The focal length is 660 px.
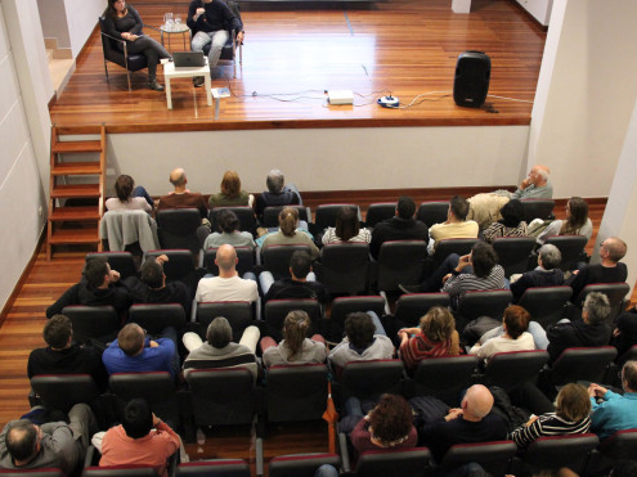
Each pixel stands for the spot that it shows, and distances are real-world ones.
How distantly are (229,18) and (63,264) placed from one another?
3576 mm

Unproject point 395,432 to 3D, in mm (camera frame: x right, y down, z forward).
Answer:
(362, 911, 3086)

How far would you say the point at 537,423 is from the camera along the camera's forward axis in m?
3.39

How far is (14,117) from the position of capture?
19.6ft

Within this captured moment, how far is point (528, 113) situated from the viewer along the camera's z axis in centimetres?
713

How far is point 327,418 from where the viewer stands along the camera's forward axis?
4.10 metres

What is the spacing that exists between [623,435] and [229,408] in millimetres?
2175

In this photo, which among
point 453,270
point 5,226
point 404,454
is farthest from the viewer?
point 5,226

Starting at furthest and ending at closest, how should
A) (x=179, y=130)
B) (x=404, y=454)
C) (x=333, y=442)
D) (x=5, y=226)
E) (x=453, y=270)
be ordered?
(x=179, y=130) > (x=5, y=226) > (x=453, y=270) > (x=333, y=442) > (x=404, y=454)

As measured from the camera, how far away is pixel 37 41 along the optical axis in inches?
257

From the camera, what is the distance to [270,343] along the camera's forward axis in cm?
410

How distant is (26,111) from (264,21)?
444cm

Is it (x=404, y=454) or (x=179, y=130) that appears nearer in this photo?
(x=404, y=454)

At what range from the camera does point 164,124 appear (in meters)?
6.74

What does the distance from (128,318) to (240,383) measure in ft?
3.60

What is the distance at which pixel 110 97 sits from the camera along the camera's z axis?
7.38 m

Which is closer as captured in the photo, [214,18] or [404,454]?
[404,454]

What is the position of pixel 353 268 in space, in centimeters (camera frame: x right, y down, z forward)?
(26, 22, 499)

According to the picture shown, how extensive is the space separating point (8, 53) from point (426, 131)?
410 centimetres

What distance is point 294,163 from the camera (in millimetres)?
7118

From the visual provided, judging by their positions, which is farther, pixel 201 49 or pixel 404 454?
pixel 201 49

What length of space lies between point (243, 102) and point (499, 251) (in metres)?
3.54
